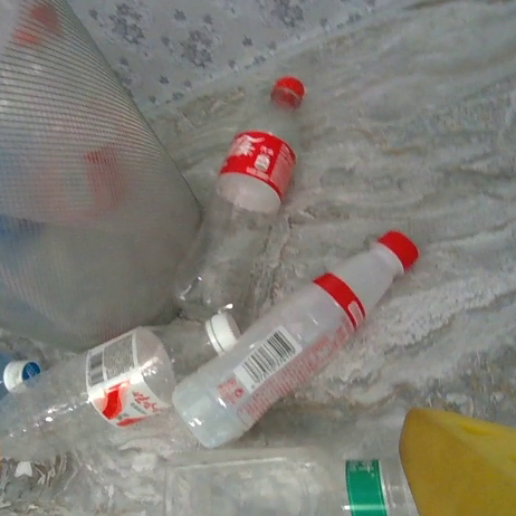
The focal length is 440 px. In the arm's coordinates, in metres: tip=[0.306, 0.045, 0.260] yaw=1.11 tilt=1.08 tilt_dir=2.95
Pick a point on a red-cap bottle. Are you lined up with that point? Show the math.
Red-cap bottle: at (255, 179)
Going straight down, the gripper lands at: (355, 501)
Offset right in the picture ≈ -0.030 m
Offset up in the picture ≈ 0.244 m
Picture right, in the arm's axes = (cos(yaw), sin(yaw)) = (cos(1.11), sin(1.11)) = (0.445, 0.896)
Picture up, in the arm's axes = (-sin(yaw), cos(yaw)) = (-0.896, 0.445)
Move = offset right · picture right + offset up · picture up = -0.030 · (0.445, 0.896) + 0.244 · (-0.896, 0.445) = (-0.232, 0.082) m
New position = tip + move = (0.306, 0.045) + (-0.232, 0.082) = (0.074, 0.127) m
Length of the move = √((-0.232)² + 0.082²) = 0.246 m
Lined up (within 0.02 m)? 0.246 ≥ 0.02, so no
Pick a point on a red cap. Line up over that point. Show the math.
Red cap: at (399, 249)
Going straight down, the gripper lands at: (355, 501)
Offset right in the picture ≈ 0.061 m
Offset up in the picture ≈ 0.159 m
Picture right, in the arm's axes = (cos(yaw), sin(yaw)) = (cos(1.11), sin(1.11)) = (0.445, 0.896)
Picture up, in the arm's axes = (-sin(yaw), cos(yaw)) = (-0.896, 0.445)
Move = offset right · picture right + offset up · picture up = 0.061 · (0.445, 0.896) + 0.159 · (-0.896, 0.445) = (-0.115, 0.125) m
New position = tip + move = (0.306, 0.045) + (-0.115, 0.125) = (0.191, 0.170) m
Length of the move = √((-0.115)² + 0.125²) = 0.170 m
Lined up already (within 0.02 m)? 0.170 ≥ 0.02, so no
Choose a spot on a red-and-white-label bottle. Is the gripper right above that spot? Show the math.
Red-and-white-label bottle: at (98, 391)
Going straight down, the gripper lands at: (355, 501)
Offset right in the picture ≈ -0.171 m
Offset up in the picture ≈ 0.084 m
Picture right, in the arm's axes = (cos(yaw), sin(yaw)) = (cos(1.11), sin(1.11)) = (0.445, 0.896)
Picture up, in the arm's axes = (-sin(yaw), cos(yaw)) = (-0.896, 0.445)
Move = offset right · picture right + offset up · picture up = -0.171 · (0.445, 0.896) + 0.084 · (-0.896, 0.445) = (-0.151, -0.116) m
New position = tip + move = (0.306, 0.045) + (-0.151, -0.116) = (0.155, -0.071) m
Length of the move = √((-0.151)² + (-0.116)²) = 0.190 m
Lined up (within 0.02 m)? 0.190 ≥ 0.02, so no
